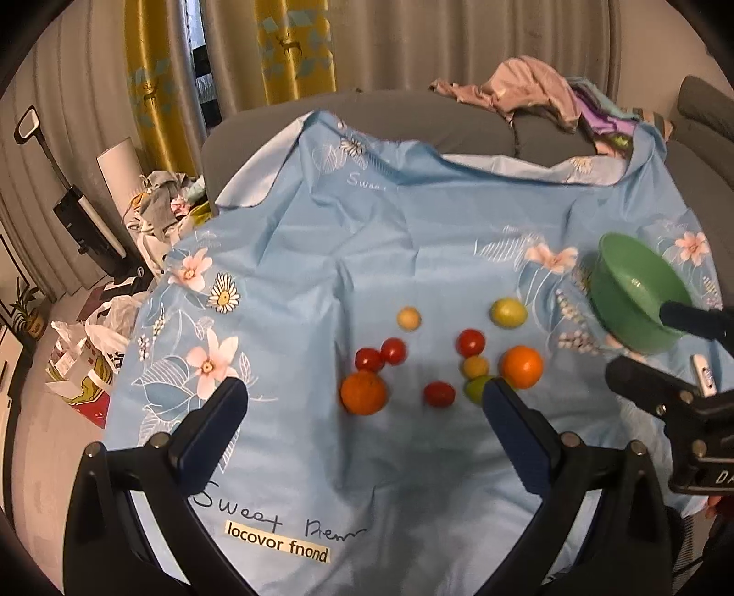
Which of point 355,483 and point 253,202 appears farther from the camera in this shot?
point 253,202

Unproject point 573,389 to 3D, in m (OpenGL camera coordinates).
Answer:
(0.217, -0.095, -0.229)

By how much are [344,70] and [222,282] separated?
34.77 inches

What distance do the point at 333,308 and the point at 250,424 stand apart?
0.153 metres

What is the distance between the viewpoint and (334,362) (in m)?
0.260

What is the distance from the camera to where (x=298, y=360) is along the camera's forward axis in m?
0.294

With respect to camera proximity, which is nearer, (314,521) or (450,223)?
(314,521)

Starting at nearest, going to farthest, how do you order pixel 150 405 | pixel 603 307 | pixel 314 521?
1. pixel 314 521
2. pixel 150 405
3. pixel 603 307

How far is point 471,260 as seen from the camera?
14.42 inches

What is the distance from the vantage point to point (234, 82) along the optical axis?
0.643m

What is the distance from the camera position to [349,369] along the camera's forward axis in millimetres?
276

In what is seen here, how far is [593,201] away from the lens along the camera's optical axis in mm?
456

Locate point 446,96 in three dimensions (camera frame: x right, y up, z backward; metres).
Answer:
(0.193, 0.506, -0.543)

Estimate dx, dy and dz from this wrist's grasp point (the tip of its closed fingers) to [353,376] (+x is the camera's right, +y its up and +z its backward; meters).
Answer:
(-0.014, -0.033, -0.113)

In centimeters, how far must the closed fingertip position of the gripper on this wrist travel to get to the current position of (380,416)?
14.0

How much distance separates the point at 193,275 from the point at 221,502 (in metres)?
0.347

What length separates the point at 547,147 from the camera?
520 mm

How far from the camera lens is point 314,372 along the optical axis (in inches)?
10.83

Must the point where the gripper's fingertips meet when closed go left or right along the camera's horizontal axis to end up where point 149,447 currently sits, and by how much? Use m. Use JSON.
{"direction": "left", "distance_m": 0.063}

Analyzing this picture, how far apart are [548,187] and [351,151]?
477mm

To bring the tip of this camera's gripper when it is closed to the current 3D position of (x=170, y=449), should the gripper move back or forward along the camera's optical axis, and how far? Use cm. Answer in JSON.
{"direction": "back", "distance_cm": 7.5}

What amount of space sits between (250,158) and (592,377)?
688 mm

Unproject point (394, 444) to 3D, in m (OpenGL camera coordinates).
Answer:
(0.023, -0.129, -0.227)

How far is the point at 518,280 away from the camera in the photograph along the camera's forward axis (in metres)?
0.346

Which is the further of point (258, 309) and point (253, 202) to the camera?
point (253, 202)

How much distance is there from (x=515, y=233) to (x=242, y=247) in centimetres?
45.3

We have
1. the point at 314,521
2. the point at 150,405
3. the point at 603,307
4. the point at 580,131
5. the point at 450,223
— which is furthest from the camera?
the point at 580,131
